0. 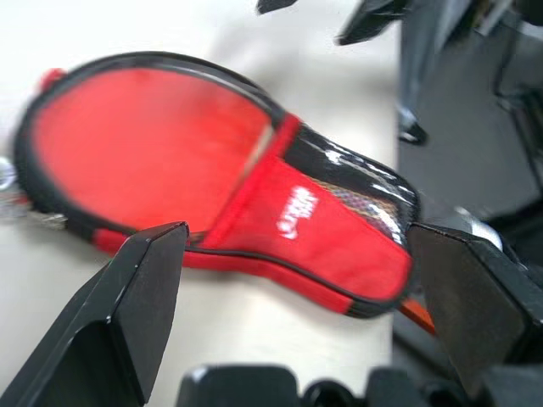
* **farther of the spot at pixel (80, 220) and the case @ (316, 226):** case @ (316, 226)
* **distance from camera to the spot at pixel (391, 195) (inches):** 9.9
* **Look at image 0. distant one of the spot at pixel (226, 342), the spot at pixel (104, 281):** spot at pixel (226, 342)
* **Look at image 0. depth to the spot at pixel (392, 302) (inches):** 8.1
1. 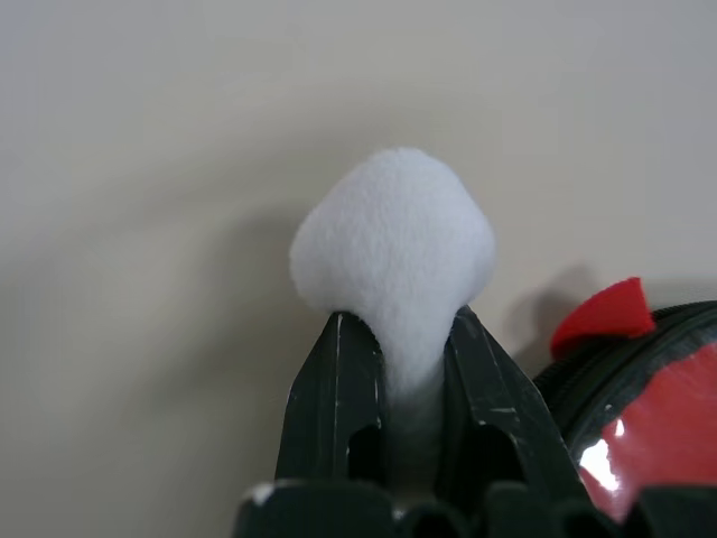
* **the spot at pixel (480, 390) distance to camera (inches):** 2.4
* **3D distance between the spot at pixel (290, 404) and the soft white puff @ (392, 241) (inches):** 1.1
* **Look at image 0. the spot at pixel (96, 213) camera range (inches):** 7.5
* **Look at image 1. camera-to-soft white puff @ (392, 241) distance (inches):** 2.7
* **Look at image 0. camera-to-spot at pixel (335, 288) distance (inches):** 8.0
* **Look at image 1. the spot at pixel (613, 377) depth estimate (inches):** 3.7
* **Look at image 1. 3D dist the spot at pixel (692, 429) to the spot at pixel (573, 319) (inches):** 1.3
